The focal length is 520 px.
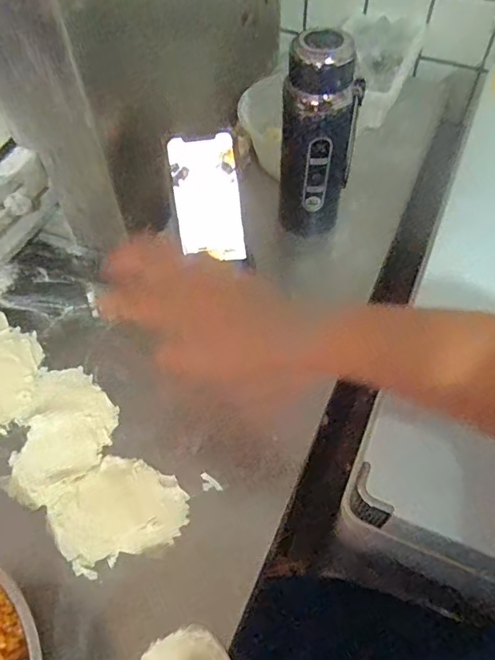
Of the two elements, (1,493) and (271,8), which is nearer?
(1,493)

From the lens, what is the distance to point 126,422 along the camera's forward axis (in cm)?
51.1

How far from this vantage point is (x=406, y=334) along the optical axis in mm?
382

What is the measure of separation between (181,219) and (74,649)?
400 mm

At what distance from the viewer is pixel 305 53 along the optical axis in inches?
19.21

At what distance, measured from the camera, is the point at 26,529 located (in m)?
0.455

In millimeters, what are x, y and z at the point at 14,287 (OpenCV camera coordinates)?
(-277, -50, 613)

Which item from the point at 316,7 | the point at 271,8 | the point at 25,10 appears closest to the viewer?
the point at 25,10

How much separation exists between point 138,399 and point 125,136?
0.267 m

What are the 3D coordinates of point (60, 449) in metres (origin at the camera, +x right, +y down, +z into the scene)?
(-0.178, 0.114, 0.490)

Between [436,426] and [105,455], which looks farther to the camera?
[105,455]

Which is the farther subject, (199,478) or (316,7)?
(316,7)

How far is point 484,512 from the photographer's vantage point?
40.5 centimetres

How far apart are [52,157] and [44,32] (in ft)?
0.447

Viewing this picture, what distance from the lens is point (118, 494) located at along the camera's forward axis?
0.466 m

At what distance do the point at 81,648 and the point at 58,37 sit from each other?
0.483m

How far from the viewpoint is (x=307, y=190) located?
0.580 metres

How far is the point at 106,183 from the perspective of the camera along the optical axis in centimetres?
52.0

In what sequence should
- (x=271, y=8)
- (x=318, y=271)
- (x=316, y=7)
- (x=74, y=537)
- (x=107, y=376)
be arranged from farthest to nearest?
(x=316, y=7), (x=271, y=8), (x=318, y=271), (x=107, y=376), (x=74, y=537)

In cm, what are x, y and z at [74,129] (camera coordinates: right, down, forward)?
(-16.0, -18.6, 47.7)

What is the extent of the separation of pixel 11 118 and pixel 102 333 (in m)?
0.230

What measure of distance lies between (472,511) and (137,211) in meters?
0.448

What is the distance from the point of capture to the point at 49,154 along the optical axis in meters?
0.520
